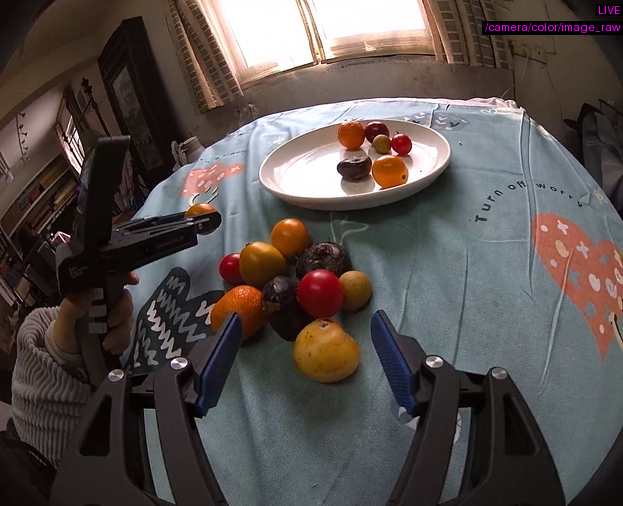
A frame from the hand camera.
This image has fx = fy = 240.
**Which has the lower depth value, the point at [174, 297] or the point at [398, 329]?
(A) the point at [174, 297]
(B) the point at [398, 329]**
(B)

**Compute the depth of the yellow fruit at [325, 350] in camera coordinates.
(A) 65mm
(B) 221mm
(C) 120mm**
(C)

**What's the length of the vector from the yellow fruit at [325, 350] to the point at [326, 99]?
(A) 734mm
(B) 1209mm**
(B)

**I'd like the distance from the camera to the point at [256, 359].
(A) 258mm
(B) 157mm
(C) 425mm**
(B)

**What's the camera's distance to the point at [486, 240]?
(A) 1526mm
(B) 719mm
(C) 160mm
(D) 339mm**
(C)

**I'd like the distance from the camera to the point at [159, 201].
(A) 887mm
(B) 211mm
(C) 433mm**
(C)

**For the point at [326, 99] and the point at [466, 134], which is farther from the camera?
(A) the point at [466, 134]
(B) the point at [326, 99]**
(B)

